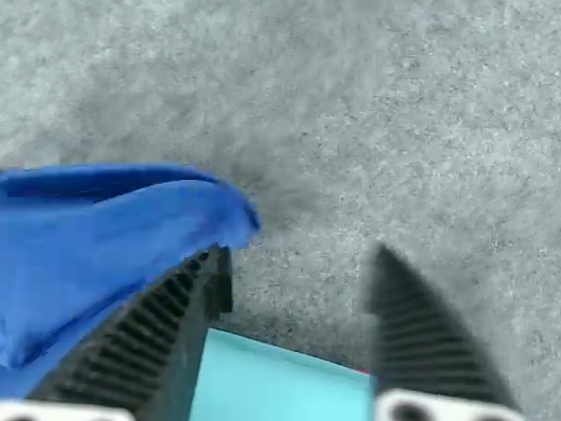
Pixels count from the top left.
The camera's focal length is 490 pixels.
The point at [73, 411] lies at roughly 8 cm from the camera.
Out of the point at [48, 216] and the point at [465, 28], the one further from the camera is the point at [465, 28].
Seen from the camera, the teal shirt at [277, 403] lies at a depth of 22 cm.
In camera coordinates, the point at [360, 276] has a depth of 24 cm.
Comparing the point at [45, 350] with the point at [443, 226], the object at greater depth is the point at [443, 226].
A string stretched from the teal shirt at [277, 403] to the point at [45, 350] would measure 10 cm.
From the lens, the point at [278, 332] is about 23 cm away.
